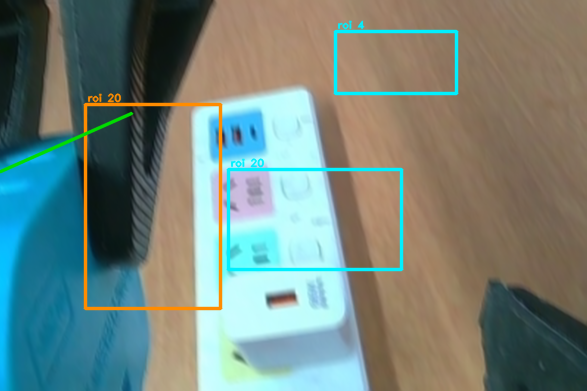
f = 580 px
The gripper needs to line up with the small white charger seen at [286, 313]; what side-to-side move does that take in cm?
Right by 1.5 centimetres

